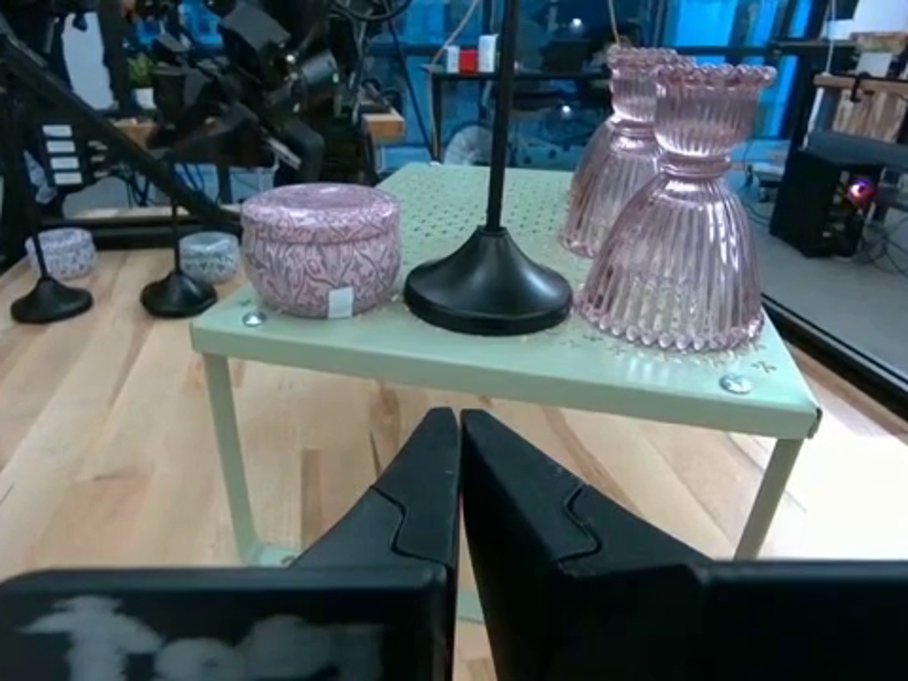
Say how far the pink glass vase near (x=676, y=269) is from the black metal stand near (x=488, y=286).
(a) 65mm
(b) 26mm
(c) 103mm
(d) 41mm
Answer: a
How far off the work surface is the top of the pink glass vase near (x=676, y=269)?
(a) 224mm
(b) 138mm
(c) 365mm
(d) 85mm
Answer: a
